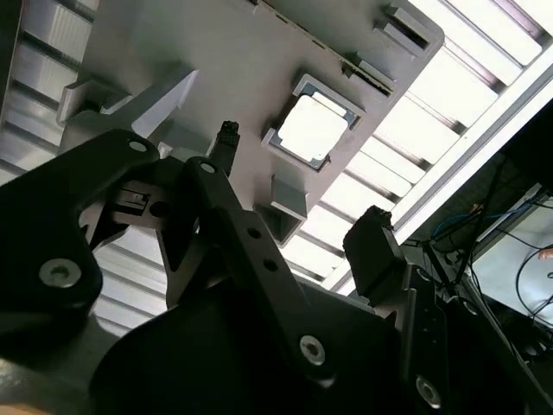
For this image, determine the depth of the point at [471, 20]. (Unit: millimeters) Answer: 238
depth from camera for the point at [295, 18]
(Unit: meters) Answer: 0.235
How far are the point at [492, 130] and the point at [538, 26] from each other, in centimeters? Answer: 7.7
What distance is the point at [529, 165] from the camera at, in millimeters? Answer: 1039
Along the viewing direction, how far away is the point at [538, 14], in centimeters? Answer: 23.5
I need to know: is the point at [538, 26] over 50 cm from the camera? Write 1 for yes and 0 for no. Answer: 0
